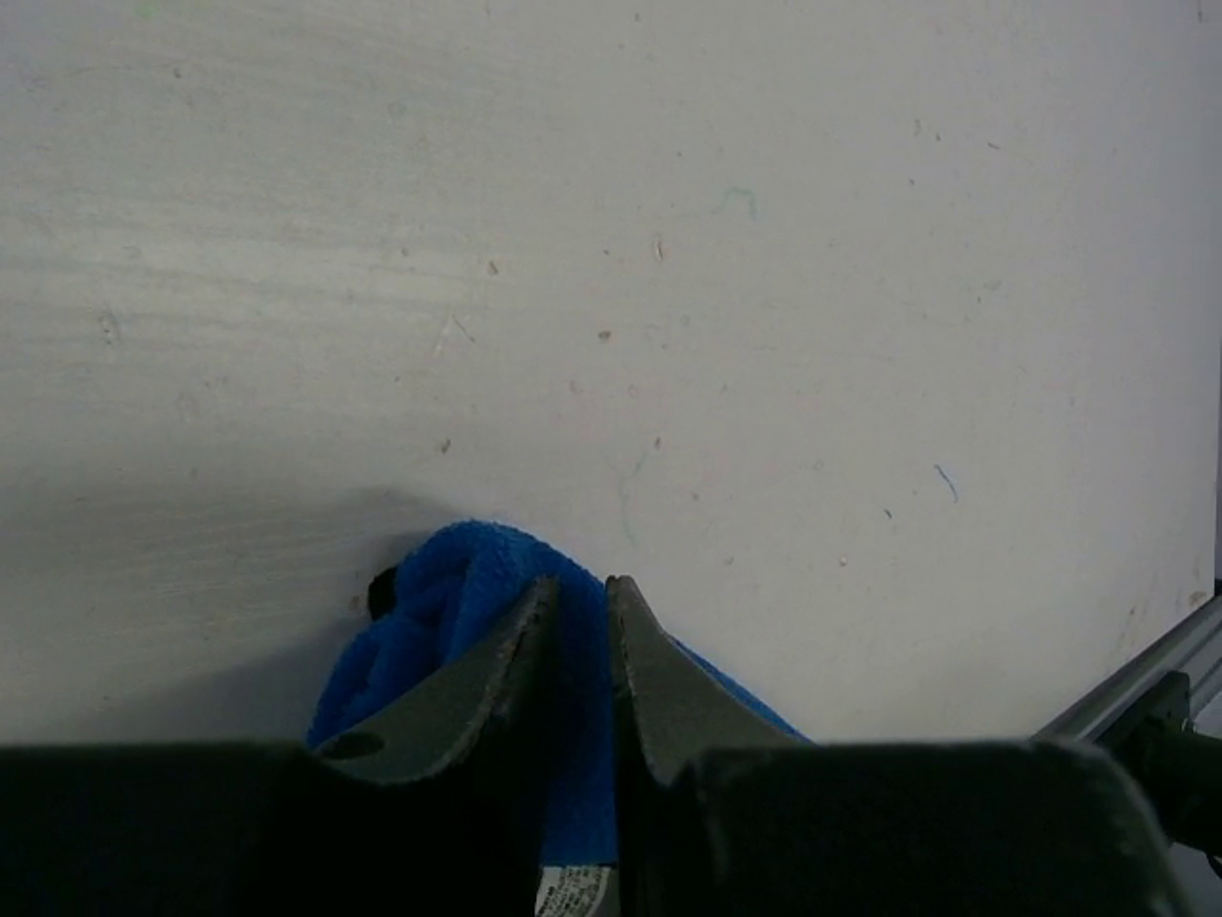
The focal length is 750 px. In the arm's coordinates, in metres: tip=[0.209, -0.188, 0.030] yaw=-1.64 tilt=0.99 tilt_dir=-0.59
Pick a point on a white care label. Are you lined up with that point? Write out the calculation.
White care label: at (569, 889)
Going straight down, the gripper lands at: (582, 587)
Offset right in the image: about 0.016 m
Offset up in the image: about -0.080 m
Image right, in the arm's axes = (cos(yaw), sin(yaw)) = (cos(-1.64), sin(-1.64)) = (-0.069, -0.998)
Image up, in the arm's axes = (-sin(yaw), cos(yaw)) = (0.998, -0.069)
Move = offset right * image right + offset up * image up = 0.016 * (-0.069, -0.998) + (-0.080) * (0.998, -0.069) = (-0.081, -0.010) m
New position = tip + move = (0.209, -0.188) + (-0.081, -0.010) = (0.128, -0.198) m
Length of the move = sqrt((-0.081)^2 + (-0.010)^2) = 0.082 m
Lined up (within 0.02 m)? 0.082 >= 0.02, so no
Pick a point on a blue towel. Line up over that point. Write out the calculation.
Blue towel: at (464, 577)
Going straight down, the gripper lands at: (582, 587)
Offset right in the image: about -0.022 m
Offset up in the image: about 0.003 m
Image right, in the arm's axes = (cos(yaw), sin(yaw)) = (cos(-1.64), sin(-1.64)) = (-0.069, -0.998)
Image up, in the arm's axes = (-sin(yaw), cos(yaw)) = (0.998, -0.069)
Move = offset right * image right + offset up * image up = -0.022 * (-0.069, -0.998) + 0.003 * (0.998, -0.069) = (0.005, 0.022) m
New position = tip + move = (0.209, -0.188) + (0.005, 0.022) = (0.214, -0.166) m
Length of the move = sqrt(0.005^2 + 0.022^2) = 0.023 m
Lined up before moving (within 0.02 m)? 0.023 >= 0.02, so no
